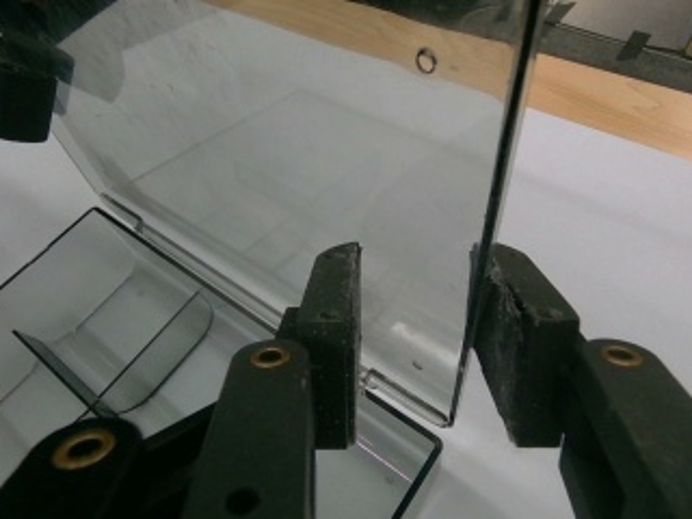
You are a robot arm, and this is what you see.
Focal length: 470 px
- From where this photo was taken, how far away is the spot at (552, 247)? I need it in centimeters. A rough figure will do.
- 22cm, roughly.
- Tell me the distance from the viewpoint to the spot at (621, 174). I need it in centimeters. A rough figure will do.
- It's about 23cm away.
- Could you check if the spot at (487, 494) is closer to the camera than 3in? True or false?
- False
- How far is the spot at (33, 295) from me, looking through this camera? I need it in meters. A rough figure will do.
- 0.21m.
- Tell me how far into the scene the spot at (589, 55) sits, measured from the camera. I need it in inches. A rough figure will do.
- Depth: 50in.
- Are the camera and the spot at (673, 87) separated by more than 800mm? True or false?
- True
